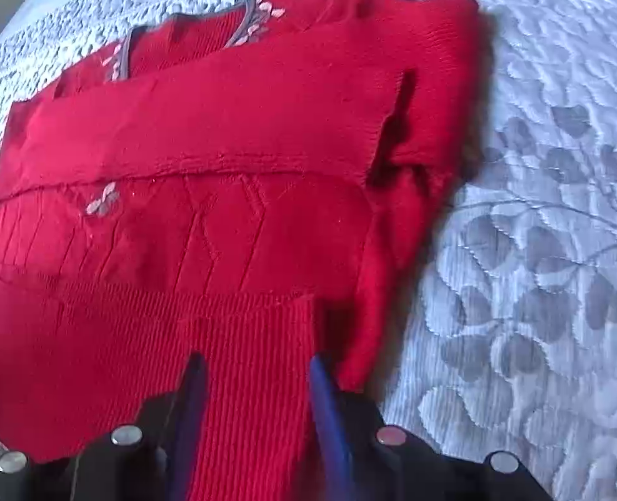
how far away is the point at <317, 474> from the camera in this shot 14.7 cm from the camera.
Say the depth of the point at <109, 255>. Around 23.4 cm.
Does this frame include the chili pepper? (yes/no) No
Point to the sweater, then give the depth in centimetres. <224, 162>, 23.3 cm
